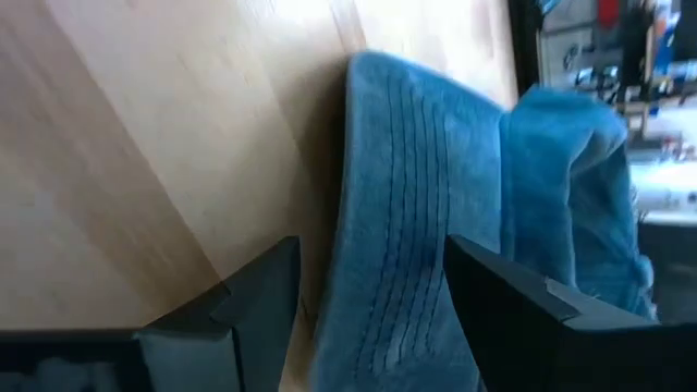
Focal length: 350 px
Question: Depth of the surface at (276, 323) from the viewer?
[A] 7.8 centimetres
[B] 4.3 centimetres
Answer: A

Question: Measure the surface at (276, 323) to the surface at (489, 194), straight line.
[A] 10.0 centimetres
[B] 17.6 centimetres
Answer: A

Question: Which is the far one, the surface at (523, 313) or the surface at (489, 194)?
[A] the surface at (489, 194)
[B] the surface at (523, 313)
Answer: A

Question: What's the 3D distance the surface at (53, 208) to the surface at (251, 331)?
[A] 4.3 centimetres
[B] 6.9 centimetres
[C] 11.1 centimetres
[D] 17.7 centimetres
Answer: A

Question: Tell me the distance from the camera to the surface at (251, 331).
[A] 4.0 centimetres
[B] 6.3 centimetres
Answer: B

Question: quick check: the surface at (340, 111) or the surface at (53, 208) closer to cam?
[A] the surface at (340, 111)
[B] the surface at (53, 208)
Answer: B

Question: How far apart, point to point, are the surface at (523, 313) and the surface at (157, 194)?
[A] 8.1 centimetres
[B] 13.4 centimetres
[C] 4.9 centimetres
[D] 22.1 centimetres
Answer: A

